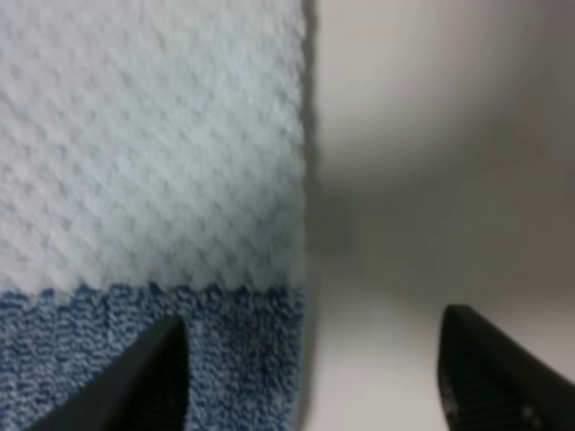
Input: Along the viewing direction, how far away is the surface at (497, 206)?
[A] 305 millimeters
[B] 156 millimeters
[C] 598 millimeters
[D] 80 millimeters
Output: B
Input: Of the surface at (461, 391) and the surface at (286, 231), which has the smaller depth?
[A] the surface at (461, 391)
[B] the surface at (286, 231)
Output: A
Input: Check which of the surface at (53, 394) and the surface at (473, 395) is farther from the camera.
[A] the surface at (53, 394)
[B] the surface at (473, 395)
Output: A
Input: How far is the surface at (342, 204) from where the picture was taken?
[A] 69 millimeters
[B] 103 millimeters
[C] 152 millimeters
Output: C
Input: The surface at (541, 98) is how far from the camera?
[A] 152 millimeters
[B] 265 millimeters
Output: A
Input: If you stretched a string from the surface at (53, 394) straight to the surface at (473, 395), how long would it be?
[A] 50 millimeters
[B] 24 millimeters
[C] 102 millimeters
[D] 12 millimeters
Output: C
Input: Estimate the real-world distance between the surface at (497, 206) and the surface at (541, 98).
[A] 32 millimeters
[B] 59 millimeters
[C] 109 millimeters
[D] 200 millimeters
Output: A
